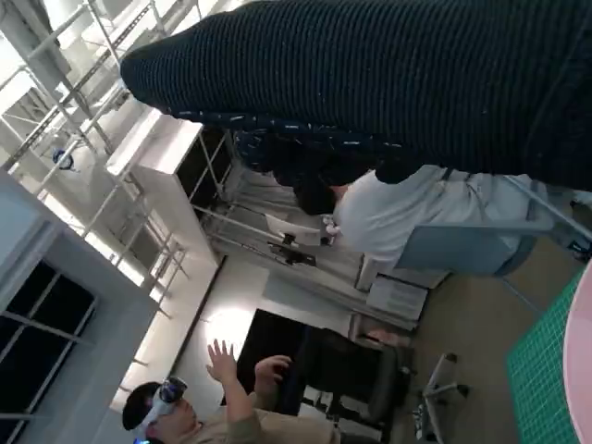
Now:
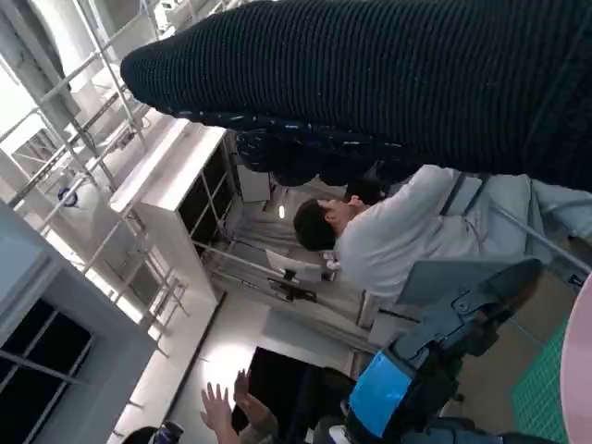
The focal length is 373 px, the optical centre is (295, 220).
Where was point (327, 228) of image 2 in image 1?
[327, 192]
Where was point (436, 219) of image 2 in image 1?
[438, 184]
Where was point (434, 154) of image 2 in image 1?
on the gripper
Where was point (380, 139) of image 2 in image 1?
on the gripper
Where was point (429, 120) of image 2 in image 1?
on the gripper
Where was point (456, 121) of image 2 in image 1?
on the gripper
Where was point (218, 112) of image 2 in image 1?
on the gripper
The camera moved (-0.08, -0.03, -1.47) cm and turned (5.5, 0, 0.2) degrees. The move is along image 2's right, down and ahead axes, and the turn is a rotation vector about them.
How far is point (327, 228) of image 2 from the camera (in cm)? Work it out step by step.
Same point in image 1: (327, 192)
Lens distortion: small
With the camera's turn undone = (327, 192) rotated by (-5.5, 0, -0.2) degrees = (327, 228)
Disparity in x = 327 − 327 = 0 px, too small to triangulate
Estimated depth ≈ 122.5 cm
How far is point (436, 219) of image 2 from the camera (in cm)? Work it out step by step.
Same point in image 1: (438, 184)
Lens distortion: small
With the camera's turn undone = (438, 184) rotated by (-5.5, 0, -0.2) degrees = (437, 219)
Disparity in x = 437 − 436 = 1 px, too small to triangulate
Estimated depth ≈ 107.1 cm
